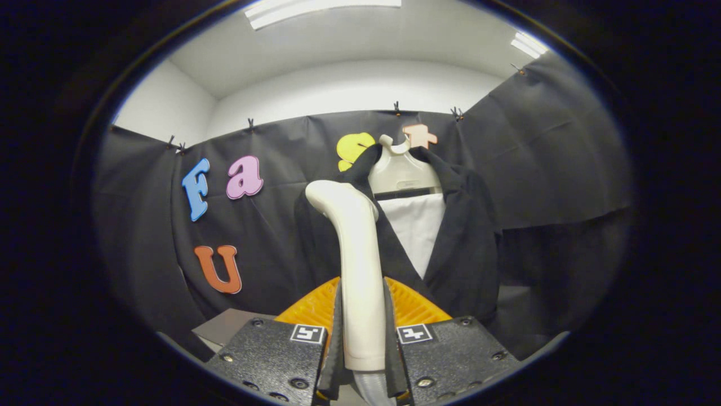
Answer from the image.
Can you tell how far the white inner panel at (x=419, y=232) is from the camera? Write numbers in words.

twenty-eight centimetres

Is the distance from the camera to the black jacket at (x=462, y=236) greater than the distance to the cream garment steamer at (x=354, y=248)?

yes

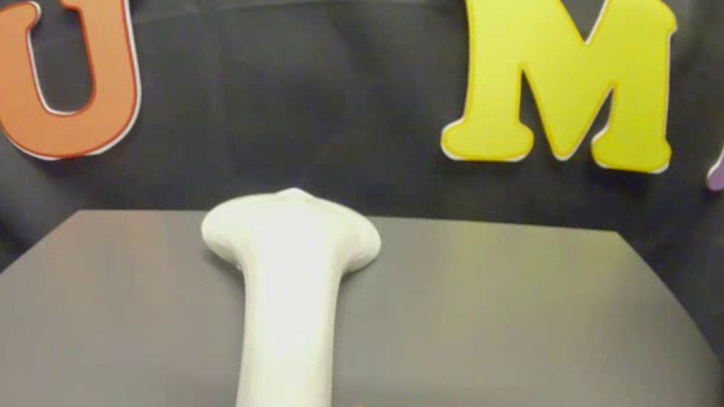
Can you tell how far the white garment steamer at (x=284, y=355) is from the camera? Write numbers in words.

fourteen centimetres

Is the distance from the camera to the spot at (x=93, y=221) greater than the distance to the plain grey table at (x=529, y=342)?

yes

